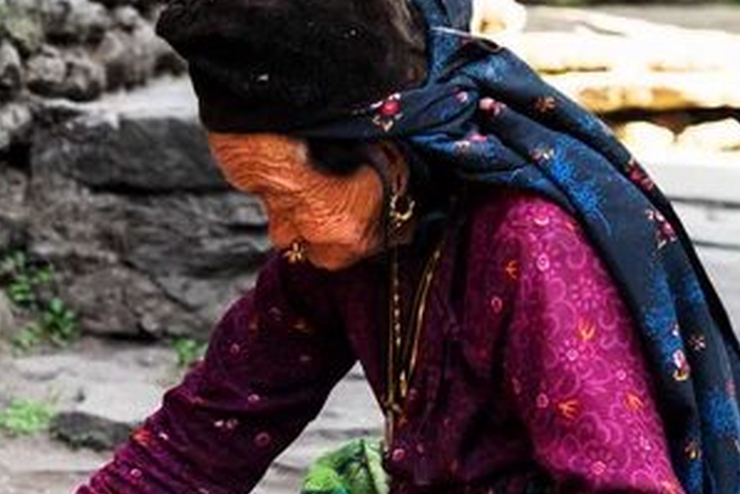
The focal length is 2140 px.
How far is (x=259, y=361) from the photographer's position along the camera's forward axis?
2.79 meters

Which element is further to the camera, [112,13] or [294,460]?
[112,13]

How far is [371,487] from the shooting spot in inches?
114

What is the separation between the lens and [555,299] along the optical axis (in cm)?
236

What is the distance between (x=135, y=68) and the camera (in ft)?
21.8

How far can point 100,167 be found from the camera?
5936 mm

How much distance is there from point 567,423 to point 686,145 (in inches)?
348

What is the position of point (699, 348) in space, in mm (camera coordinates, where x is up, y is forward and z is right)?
(-117, 2449, 376)

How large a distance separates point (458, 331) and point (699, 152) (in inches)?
338

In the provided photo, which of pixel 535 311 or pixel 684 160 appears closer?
pixel 535 311

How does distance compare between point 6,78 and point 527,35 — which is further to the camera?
point 527,35

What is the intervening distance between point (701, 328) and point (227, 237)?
3.53m

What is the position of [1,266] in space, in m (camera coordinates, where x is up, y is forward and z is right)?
(-0.05, 5.85, -1.01)

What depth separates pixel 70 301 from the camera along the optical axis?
5.99 metres

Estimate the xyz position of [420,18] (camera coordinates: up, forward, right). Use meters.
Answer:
(0.27, 2.52, 0.06)

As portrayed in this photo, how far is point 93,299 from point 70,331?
0.11 metres

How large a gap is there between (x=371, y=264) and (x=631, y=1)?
519 inches

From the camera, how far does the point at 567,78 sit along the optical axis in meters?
11.2

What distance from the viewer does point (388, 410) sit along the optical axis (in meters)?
2.66

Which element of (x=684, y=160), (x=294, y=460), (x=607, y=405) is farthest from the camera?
(x=684, y=160)

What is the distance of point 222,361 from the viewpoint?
9.22 ft

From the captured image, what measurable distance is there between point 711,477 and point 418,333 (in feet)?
1.26

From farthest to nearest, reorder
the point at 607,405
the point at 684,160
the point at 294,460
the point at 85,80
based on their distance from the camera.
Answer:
1. the point at 684,160
2. the point at 85,80
3. the point at 294,460
4. the point at 607,405
